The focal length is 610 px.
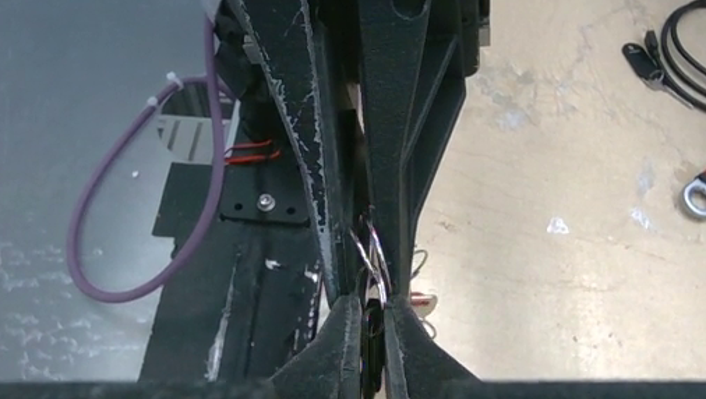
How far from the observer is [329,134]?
5.70 inches

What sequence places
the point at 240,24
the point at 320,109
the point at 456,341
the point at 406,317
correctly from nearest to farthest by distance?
1. the point at 406,317
2. the point at 320,109
3. the point at 240,24
4. the point at 456,341

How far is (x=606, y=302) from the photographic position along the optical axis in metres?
0.441

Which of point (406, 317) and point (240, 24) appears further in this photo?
point (240, 24)

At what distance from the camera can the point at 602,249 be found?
46.3cm

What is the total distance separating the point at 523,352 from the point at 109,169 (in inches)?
13.59

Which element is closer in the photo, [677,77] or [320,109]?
[320,109]

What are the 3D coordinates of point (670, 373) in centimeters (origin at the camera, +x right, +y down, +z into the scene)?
(22.1, 12.1, 41.4)

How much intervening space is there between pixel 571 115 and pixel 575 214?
0.103m

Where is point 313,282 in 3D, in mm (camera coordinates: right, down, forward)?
(-28, 60, 447)

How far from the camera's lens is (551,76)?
0.553 metres

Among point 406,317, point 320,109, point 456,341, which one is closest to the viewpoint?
point 406,317

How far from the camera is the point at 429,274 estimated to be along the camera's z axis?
1.483 ft

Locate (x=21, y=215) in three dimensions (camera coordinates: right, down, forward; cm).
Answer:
(-24.9, 1.2, 46.7)

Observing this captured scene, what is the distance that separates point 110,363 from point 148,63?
26.7 cm

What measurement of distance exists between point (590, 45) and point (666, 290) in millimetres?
255

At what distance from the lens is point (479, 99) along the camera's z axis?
538mm

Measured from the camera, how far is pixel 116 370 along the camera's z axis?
0.409m

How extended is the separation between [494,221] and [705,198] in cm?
17.8

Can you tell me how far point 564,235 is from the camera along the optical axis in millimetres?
469

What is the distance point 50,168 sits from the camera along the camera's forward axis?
0.489 metres

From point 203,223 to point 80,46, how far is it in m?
0.274

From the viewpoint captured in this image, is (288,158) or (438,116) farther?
(288,158)
